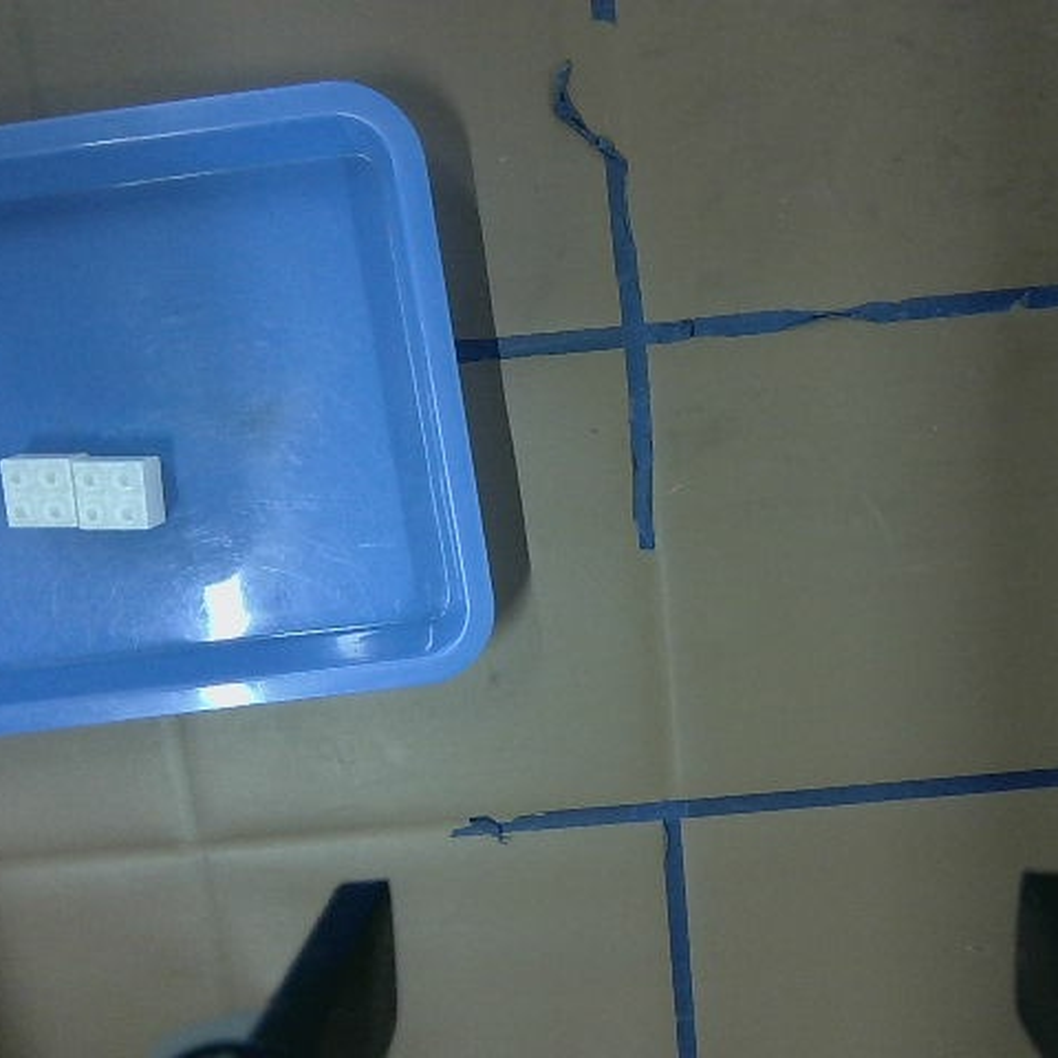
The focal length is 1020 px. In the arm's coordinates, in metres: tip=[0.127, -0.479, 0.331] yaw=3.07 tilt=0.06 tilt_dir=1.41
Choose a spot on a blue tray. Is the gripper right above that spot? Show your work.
Blue tray: pixel (195, 285)
Where the gripper would land: (654, 541)
Gap right in the image ≈ -0.207 m
Gap up in the image ≈ 0.124 m
Image right, in the arm's axes = (cos(yaw), sin(yaw)) = (cos(3.07), sin(3.07)) = (-0.997, 0.072)
Image up, in the arm's axes = (-sin(yaw), cos(yaw)) = (-0.072, -0.997)
Move = gap right × image right + gap up × image up = -0.207 × (-0.997, 0.072) + 0.124 × (-0.072, -0.997) = (0.197, -0.139) m
New position = tip + move = (0.127, -0.479) + (0.197, -0.139) = (0.324, -0.618) m
Length of the move = √(0.197² + (-0.139)²) = 0.241 m
Lined up (within 0.02 m)? 0.241 ≥ 0.02, so no
